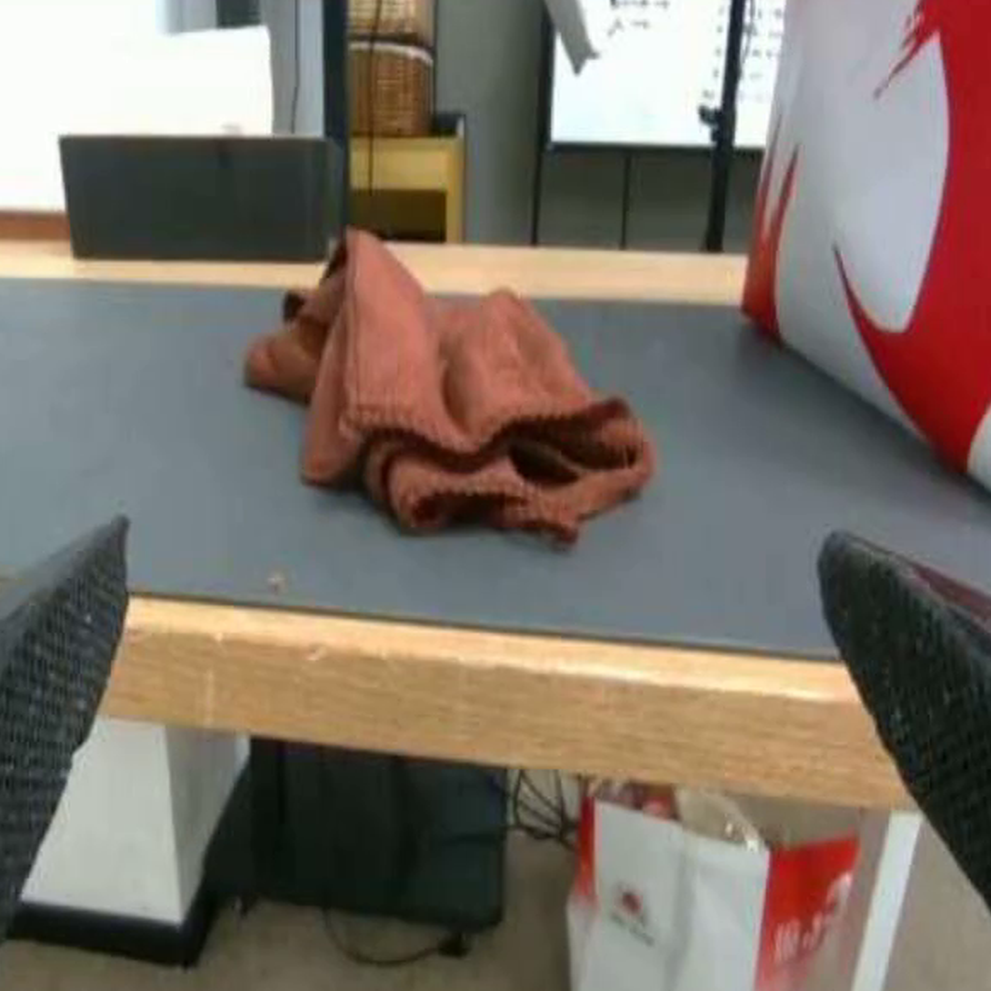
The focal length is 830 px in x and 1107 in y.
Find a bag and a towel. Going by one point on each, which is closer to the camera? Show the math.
Bag: at (701, 925), depth: about 91.0 cm
Towel: at (451, 405), depth: about 27.2 cm
Depths: 27.2 < 91.0
Answer: towel
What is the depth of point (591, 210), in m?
2.665
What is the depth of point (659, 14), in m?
2.343
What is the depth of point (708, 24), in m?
2.315
